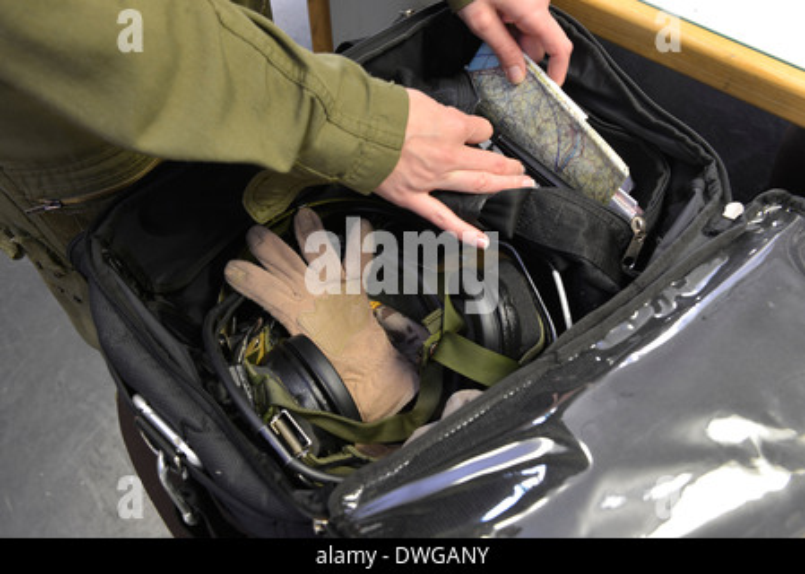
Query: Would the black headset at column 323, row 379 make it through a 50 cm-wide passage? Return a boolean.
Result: true
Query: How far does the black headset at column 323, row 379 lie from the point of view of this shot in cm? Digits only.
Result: 77.4
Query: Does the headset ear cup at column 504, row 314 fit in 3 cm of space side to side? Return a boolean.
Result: false
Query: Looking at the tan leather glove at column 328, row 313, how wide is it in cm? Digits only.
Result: 10.1
